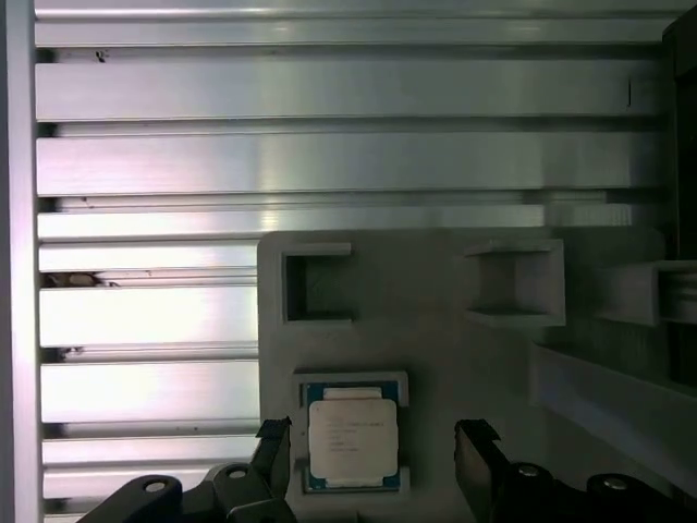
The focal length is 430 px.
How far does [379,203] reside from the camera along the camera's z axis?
0.757 ft

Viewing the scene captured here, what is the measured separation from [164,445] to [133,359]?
49 millimetres

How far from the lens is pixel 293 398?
212mm

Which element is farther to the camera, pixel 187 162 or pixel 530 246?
pixel 187 162

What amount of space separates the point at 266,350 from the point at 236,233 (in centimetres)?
6.3

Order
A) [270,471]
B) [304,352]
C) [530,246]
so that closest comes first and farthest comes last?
[270,471] < [530,246] < [304,352]

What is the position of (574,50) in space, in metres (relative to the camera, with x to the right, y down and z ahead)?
(0.124, -0.118, 0.233)

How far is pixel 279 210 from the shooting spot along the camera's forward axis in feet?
0.75

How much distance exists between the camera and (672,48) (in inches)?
8.63

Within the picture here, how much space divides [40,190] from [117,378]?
0.11 metres

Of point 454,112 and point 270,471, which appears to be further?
point 454,112

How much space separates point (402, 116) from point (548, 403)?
0.542 ft

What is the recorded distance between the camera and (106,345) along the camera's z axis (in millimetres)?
228

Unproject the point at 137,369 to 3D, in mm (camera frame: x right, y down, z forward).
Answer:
(-111, 55, 226)

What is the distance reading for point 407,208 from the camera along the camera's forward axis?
23.0cm

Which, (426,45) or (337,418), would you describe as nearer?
(337,418)

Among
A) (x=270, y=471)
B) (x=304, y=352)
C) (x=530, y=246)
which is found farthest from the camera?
(x=304, y=352)

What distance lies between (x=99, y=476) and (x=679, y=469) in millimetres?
257

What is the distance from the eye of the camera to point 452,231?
226 mm

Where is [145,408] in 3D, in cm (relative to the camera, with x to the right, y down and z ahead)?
(-10.8, 7.5, 22.6)

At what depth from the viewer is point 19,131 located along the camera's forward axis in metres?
0.23

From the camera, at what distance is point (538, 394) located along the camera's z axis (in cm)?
22.1

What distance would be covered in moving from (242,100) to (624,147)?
0.685 ft
